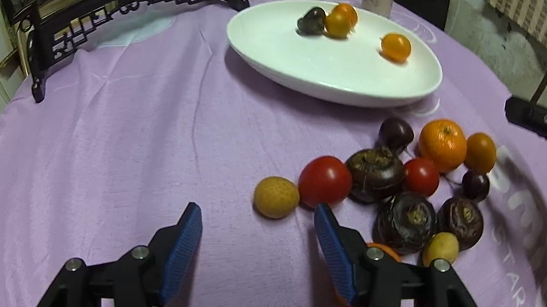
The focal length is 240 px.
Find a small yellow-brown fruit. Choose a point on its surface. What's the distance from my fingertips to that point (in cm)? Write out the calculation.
Where the fingertips would meet: pixel (256, 207), depth ~ 13.1 cm
Small yellow-brown fruit: pixel (276, 197), depth ~ 12.6 cm
Forward = object depth - fingertip depth = 12.6 - 13.1 = -0.5 cm
Right of the fingertips ~ 1.1 cm
Down from the fingertips ~ -0.7 cm
Straight-line distance = sqrt(forward**2 + right**2 + down**2) = sqrt((-0.5)**2 + 1.1**2 + (-0.7)**2) = 1.4 cm
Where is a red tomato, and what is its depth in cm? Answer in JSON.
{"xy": [324, 179], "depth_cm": 12.7}
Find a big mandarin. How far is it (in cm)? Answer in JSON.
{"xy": [443, 144], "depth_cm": 14.1}
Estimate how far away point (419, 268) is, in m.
0.065
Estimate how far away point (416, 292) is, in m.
0.058
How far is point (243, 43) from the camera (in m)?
0.243
